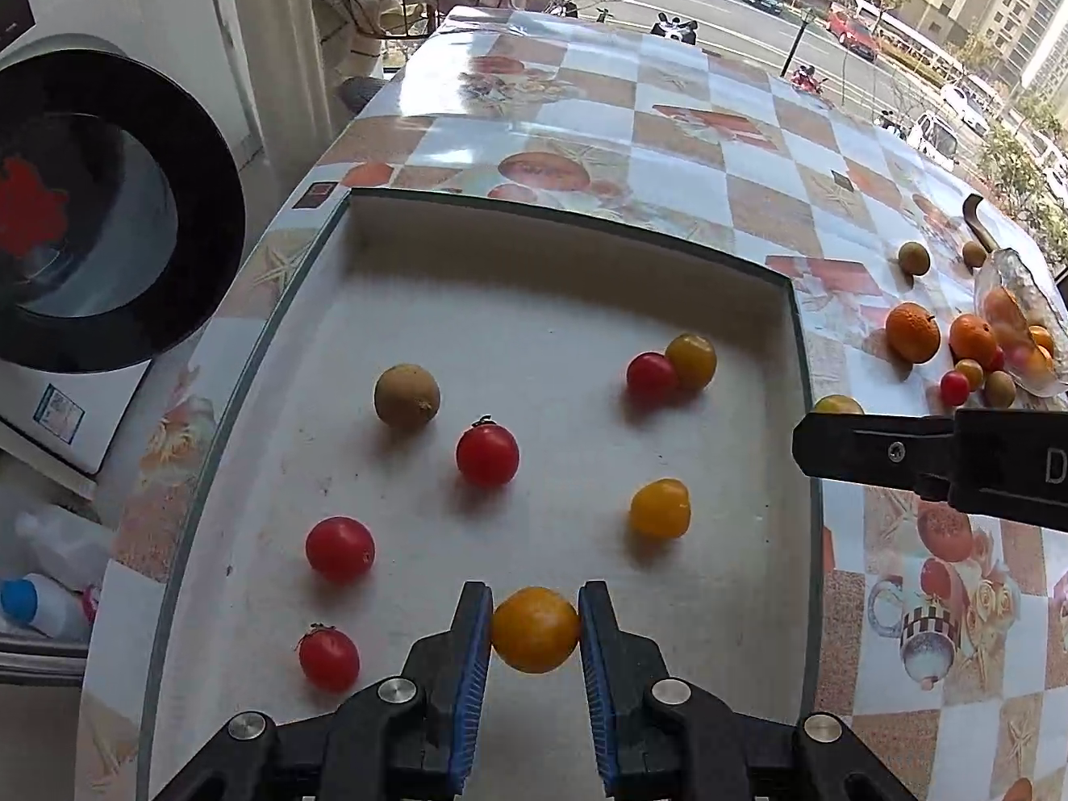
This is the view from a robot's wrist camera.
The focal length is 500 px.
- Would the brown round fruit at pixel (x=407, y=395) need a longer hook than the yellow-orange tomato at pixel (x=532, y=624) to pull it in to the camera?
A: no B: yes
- B
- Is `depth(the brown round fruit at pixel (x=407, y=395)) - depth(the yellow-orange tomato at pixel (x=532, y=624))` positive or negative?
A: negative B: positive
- B
